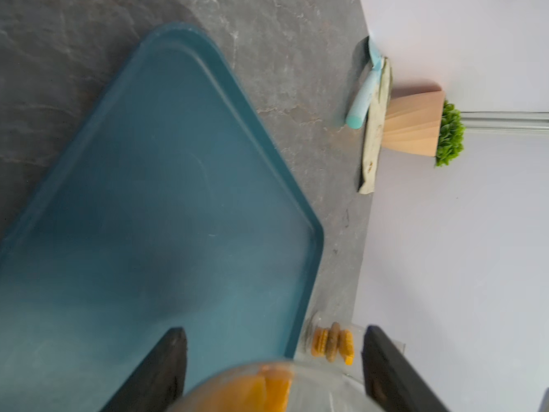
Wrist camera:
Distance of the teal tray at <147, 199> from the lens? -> 137mm.
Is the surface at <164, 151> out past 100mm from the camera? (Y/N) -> Y.
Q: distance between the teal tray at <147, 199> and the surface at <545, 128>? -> 820mm.
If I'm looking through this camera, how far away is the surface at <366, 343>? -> 94mm.
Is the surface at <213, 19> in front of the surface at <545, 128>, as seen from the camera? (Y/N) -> Y.
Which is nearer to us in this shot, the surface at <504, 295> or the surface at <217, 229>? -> The surface at <217, 229>.
